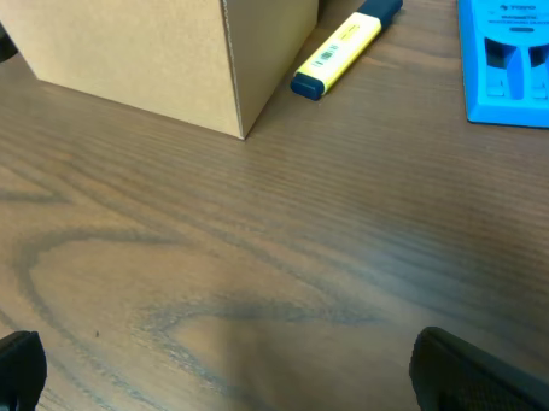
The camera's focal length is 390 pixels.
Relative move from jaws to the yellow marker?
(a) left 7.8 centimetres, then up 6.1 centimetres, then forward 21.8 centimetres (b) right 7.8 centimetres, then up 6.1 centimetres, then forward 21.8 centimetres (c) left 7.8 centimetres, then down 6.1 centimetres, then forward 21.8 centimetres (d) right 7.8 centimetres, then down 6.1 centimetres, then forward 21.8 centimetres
(b) right 7.8 centimetres, then up 6.1 centimetres, then forward 21.8 centimetres

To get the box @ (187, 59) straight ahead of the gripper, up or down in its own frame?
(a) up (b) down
(a) up

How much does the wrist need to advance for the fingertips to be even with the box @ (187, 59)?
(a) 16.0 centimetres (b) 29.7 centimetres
(a) 16.0 centimetres

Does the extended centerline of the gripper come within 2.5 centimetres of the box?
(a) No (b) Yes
(a) No

